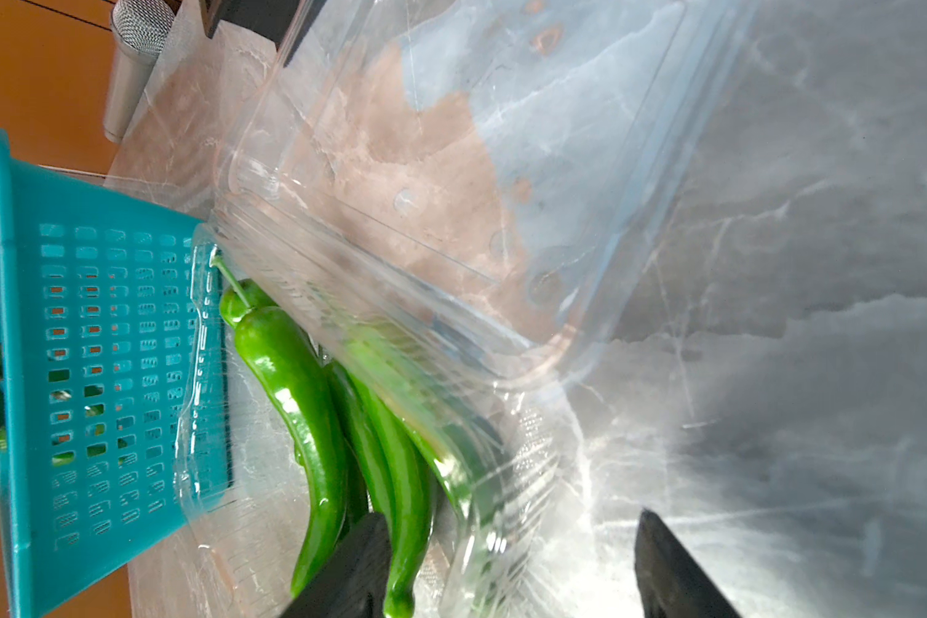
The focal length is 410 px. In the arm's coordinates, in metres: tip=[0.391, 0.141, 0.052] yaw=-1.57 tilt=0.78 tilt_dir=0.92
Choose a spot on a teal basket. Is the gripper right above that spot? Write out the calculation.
Teal basket: at (93, 321)
Where the gripper would land: (593, 475)
Offset right in the image ≈ -0.285 m
Offset up in the image ≈ 0.032 m
Image right, in the arm's axes = (cos(yaw), sin(yaw)) = (cos(-1.57), sin(-1.57)) = (0.001, -1.000)
Image up, in the arm's axes = (-sin(yaw), cos(yaw)) = (1.000, 0.001)
Move = offset right × image right + offset up × image up = -0.285 × (0.001, -1.000) + 0.032 × (1.000, 0.001) = (0.032, 0.285) m
New position = tip + move = (0.391, 0.141) + (0.032, 0.285) = (0.423, 0.426) m
Distance to move = √(0.032² + 0.285²) = 0.287 m
Lined up (within 0.02 m)? 0.287 ≥ 0.02, so no
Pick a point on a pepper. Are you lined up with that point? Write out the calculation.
Pepper: at (273, 345)
Where the gripper would land: (593, 475)
Offset right in the image ≈ -0.103 m
Offset up in the image ≈ 0.033 m
Image right, in the arm's axes = (cos(yaw), sin(yaw)) = (cos(-1.57), sin(-1.57)) = (0.001, -1.000)
Image up, in the arm's axes = (-sin(yaw), cos(yaw)) = (1.000, 0.001)
Move = offset right × image right + offset up × image up = -0.103 × (0.001, -1.000) + 0.033 × (1.000, 0.001) = (0.033, 0.103) m
New position = tip + move = (0.391, 0.141) + (0.033, 0.103) = (0.424, 0.244) m
Distance to move = √(0.033² + 0.103²) = 0.108 m
Lined up (within 0.02 m)? 0.108 ≥ 0.02, so no
